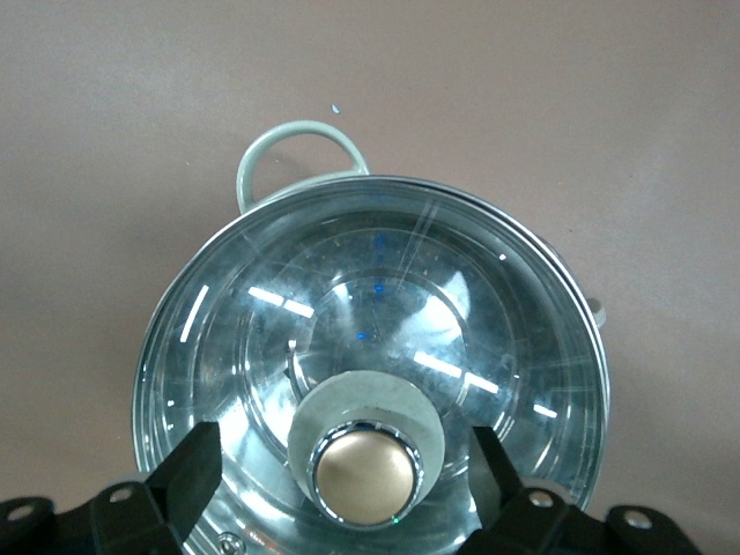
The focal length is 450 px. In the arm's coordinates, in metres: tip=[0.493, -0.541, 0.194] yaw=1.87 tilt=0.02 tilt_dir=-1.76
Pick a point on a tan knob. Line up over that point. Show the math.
Tan knob: pixel (365, 471)
Where the gripper would land: (347, 441)
Error right in the image: about 0.007 m
Error up in the image: about -0.012 m
Image right, in the arm's axes = (cos(yaw), sin(yaw)) = (cos(1.87), sin(1.87)) = (-0.295, 0.956)
Image up, in the arm's axes = (-sin(yaw), cos(yaw)) = (-0.956, -0.295)
Move = error right * image right + error up * image up = 0.007 * (-0.295, 0.956) + (-0.012) * (-0.956, -0.295) = (0.009, 0.010) m
Goal = tip + move = (0.493, -0.541) + (0.009, 0.010) = (0.502, -0.531) m
Distance to move = sqrt(0.009^2 + 0.010^2) = 0.013 m
Lined up before the move (within 0.02 m)? 0.013 < 0.02, so yes
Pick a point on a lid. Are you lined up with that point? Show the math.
Lid: pixel (397, 276)
Where the gripper would land: (347, 441)
Error right in the image: about 0.025 m
Error up in the image: about 0.053 m
Image right, in the arm's axes = (cos(yaw), sin(yaw)) = (cos(1.87), sin(1.87)) = (-0.295, 0.956)
Image up, in the arm's axes = (-sin(yaw), cos(yaw)) = (-0.956, -0.295)
Move = error right * image right + error up * image up = 0.025 * (-0.295, 0.956) + 0.053 * (-0.956, -0.295) = (-0.058, 0.008) m
Goal = tip + move = (0.493, -0.541) + (-0.058, 0.008) = (0.435, -0.533) m
Distance to move = sqrt((-0.058)^2 + 0.008^2) = 0.059 m
Lined up (within 0.02 m)? 0.059 >= 0.02, so no
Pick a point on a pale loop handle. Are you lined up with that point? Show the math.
Pale loop handle: pixel (289, 130)
Where the gripper would land: (347, 441)
Error right in the image: about -0.041 m
Error up in the image: about 0.146 m
Image right, in the arm's axes = (cos(yaw), sin(yaw)) = (cos(1.87), sin(1.87)) = (-0.295, 0.956)
Image up, in the arm's axes = (-sin(yaw), cos(yaw)) = (-0.956, -0.295)
Move = error right * image right + error up * image up = -0.041 * (-0.295, 0.956) + 0.146 * (-0.956, -0.295) = (-0.127, -0.082) m
Goal = tip + move = (0.493, -0.541) + (-0.127, -0.082) = (0.366, -0.623) m
Distance to move = sqrt((-0.127)^2 + (-0.082)^2) = 0.151 m
Lined up (within 0.02 m)? 0.151 >= 0.02, so no
